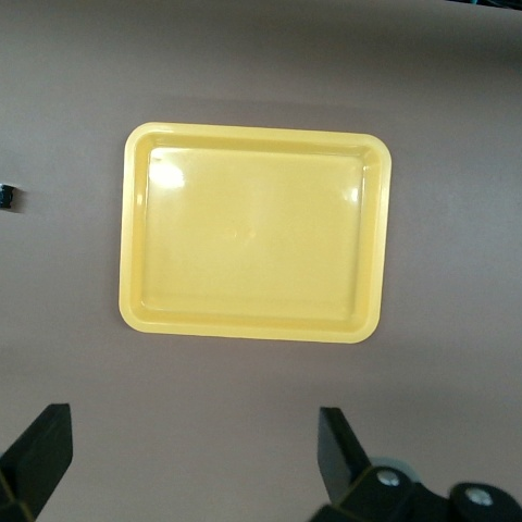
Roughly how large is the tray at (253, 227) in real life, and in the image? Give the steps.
Actual size: about 33.3 cm
Opposite edges: (122, 225), (384, 240)
Size in pixels = sqrt((384 - 122)^2 + (240 - 225)^2) = 262 px
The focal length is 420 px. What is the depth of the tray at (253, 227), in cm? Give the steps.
Depth = focal length * actual size / size in pixels = 420 * 33.3 / 262 = 53.4 cm
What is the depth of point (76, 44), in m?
0.54
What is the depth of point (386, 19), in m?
0.54
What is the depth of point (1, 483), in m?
0.11
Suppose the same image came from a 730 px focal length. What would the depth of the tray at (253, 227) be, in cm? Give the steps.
Depth = focal length * actual size / size in pixels = 730 * 33.3 / 262 = 92.8 cm
